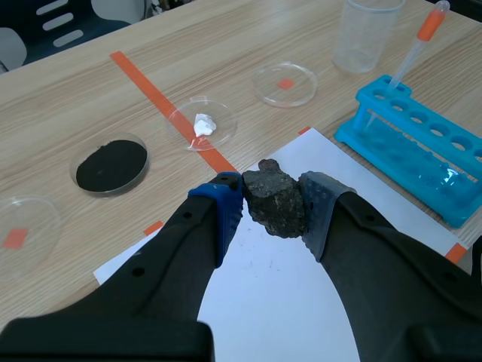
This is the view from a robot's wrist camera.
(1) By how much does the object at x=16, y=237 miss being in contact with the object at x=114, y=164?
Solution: Roughly 7 cm
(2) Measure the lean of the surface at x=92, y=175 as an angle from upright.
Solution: Roughly 88 degrees
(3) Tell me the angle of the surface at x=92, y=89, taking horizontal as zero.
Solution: Roughly 0 degrees
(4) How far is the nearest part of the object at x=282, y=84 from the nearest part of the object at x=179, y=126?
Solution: Roughly 5 cm
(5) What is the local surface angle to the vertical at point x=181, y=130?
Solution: Roughly 89 degrees
